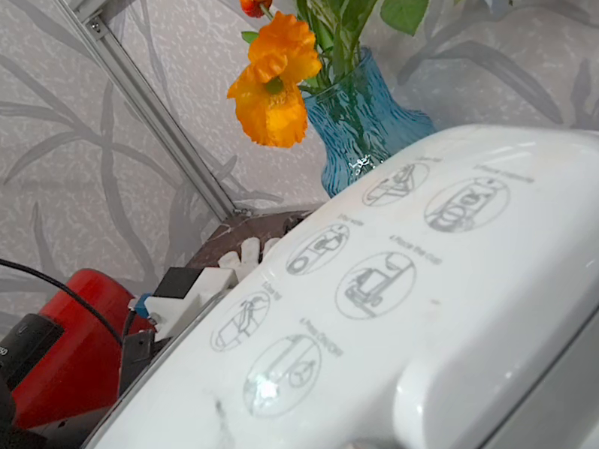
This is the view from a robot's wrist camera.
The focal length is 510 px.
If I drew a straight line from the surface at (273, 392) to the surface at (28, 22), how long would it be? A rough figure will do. approx. 32 in
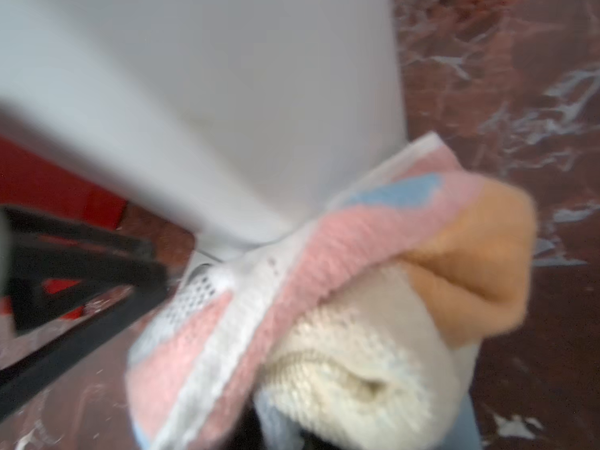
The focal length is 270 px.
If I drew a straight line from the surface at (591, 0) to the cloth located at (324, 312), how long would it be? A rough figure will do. approx. 9 in
